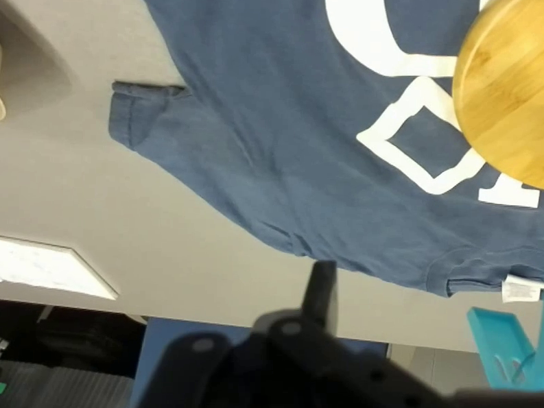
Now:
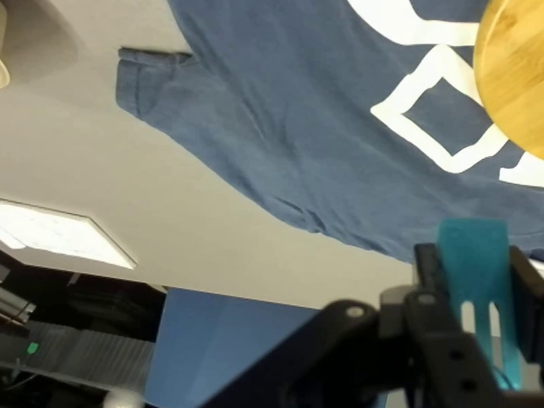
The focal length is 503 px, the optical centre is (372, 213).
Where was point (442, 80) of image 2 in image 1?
[423, 108]
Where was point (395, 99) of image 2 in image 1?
[379, 126]
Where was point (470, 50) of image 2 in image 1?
[449, 81]
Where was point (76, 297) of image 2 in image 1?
[47, 333]
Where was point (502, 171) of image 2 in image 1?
[481, 191]
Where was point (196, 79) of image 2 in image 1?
[188, 111]
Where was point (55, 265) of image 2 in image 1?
[33, 299]
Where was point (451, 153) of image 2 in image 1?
[433, 175]
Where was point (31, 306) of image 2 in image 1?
[4, 343]
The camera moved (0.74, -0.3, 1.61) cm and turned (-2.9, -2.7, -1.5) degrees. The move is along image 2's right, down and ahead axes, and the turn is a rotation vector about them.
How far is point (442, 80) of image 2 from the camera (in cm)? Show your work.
In image 1: (423, 108)
Lens distortion: small
With the camera's turn undone = (423, 108) rotated by (2.9, 2.7, 1.5) degrees = (451, 82)
Disparity in x = 451 - 442 = 9 px, too small to triangulate
Estimated depth ≈ 26.9 cm
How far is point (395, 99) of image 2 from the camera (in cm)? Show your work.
In image 1: (379, 126)
Lens distortion: small
With the camera's turn undone = (379, 126) rotated by (2.9, 2.7, 1.5) degrees = (406, 100)
Disparity in x = 406 - 395 = 11 px
Pixels from centre = 406 - 372 = 34 px
Depth = (focal length · move right - pixels from centre · move ahead) / disparity = (503 · 0.74 - 34 · 1.61) / 11 = (372.22 - 54.74) / 11 = 317.48 / 11 = 28.9 cm
